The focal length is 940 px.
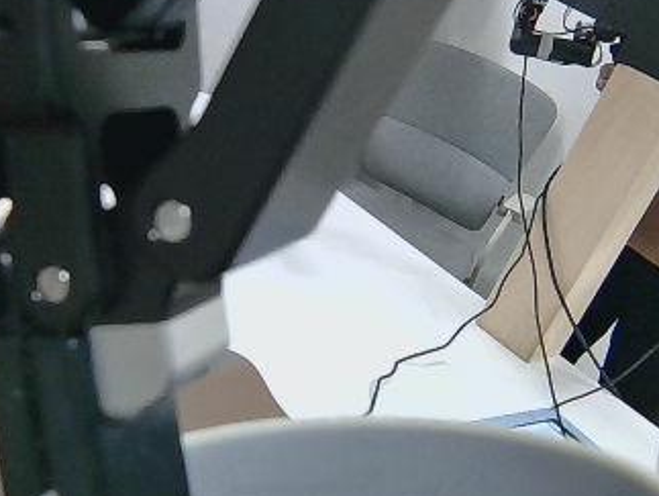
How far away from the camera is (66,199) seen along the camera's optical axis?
12.2 centimetres

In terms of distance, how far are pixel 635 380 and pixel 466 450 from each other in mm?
1538

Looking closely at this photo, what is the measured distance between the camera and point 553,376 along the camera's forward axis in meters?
1.274

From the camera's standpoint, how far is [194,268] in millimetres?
121

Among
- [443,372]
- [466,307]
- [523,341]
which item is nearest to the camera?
[443,372]

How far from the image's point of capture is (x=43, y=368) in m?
0.131

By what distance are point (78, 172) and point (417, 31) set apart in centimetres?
4.6

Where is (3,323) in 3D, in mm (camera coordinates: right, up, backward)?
(-47, -11, -134)

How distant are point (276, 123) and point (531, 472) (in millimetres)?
83

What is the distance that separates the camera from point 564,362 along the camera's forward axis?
133.2cm

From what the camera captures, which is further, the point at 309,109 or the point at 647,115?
the point at 647,115

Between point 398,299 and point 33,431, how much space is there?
116.8cm

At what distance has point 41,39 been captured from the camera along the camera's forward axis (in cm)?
11.3

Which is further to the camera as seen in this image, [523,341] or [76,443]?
[523,341]

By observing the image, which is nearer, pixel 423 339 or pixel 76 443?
pixel 76 443

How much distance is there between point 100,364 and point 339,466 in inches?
2.21

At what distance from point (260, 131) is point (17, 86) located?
3.1cm

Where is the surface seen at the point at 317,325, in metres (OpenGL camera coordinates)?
(-0.015, -0.093, -1.130)

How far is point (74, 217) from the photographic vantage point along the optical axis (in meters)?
0.122

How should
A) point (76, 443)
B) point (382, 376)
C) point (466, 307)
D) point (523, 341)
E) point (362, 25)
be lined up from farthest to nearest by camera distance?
point (466, 307), point (523, 341), point (382, 376), point (76, 443), point (362, 25)

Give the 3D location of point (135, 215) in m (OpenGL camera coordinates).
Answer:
(-0.025, 0.004, -0.122)

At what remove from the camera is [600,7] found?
1.190m

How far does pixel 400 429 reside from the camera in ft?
0.553
